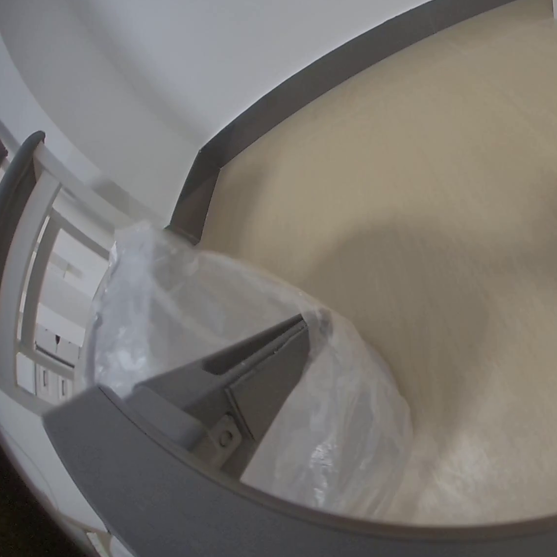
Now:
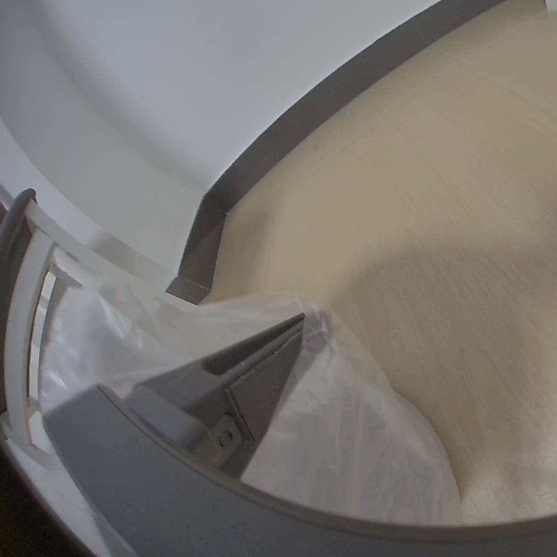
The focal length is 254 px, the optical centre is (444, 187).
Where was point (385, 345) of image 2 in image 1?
[360, 301]
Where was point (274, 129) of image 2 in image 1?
[277, 93]
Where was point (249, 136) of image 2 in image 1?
[251, 97]
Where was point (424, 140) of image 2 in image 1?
[418, 126]
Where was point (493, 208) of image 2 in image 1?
[467, 197]
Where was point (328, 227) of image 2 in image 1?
[321, 194]
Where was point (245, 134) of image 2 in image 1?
[248, 94]
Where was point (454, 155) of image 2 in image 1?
[442, 144]
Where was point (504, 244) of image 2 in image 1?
[472, 229]
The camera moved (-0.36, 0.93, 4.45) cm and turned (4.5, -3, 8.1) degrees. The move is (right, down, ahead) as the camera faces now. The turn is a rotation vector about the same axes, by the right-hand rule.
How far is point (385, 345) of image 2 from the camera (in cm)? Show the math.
Same point in image 1: (360, 301)
Lens distortion: too large to triangulate
Depth ≈ 24.1 cm
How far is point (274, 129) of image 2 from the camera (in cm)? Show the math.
Same point in image 1: (277, 93)
Lens distortion: too large to triangulate
Depth ≈ 59.8 cm
